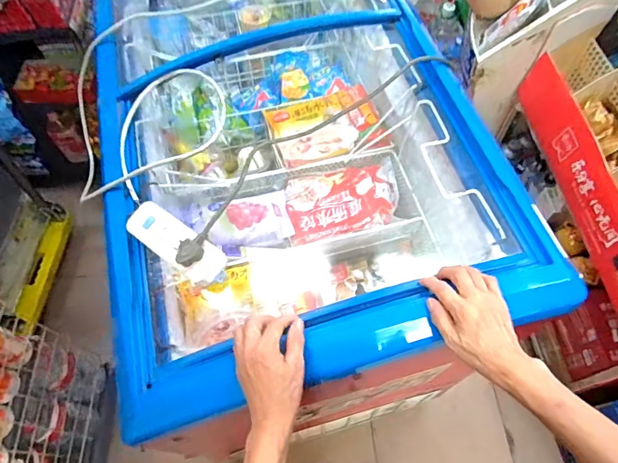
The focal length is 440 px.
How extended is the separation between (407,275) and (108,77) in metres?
0.702

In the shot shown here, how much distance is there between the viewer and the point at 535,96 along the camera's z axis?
1239 mm

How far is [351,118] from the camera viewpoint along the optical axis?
922mm

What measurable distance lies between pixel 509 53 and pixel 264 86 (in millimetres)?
721

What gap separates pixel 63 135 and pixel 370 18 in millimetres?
1195

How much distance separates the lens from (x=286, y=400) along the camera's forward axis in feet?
1.518

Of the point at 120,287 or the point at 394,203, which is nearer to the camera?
the point at 120,287

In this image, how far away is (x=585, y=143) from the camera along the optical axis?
106.0 centimetres

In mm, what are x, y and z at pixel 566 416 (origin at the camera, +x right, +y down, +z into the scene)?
(250, 179, 415)

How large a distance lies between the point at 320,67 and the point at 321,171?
398 millimetres

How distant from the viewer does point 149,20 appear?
1.049m

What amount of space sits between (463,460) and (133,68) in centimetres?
132.5

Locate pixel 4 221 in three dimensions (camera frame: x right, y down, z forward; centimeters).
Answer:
(-89.5, -2.9, 132.6)

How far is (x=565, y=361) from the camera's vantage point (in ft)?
4.212

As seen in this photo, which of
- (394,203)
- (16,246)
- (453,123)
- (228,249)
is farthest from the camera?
(16,246)

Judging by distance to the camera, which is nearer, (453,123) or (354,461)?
(453,123)

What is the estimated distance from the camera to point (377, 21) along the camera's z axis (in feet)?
2.868

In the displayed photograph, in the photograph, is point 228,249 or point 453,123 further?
point 228,249

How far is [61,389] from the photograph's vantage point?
3.463ft

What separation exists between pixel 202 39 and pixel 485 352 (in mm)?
1126

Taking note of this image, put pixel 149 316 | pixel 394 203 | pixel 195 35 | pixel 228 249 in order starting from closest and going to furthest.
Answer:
pixel 149 316
pixel 228 249
pixel 394 203
pixel 195 35

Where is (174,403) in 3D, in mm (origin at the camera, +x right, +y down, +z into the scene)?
(-181, 232, 597)

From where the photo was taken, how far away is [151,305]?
2.101 ft
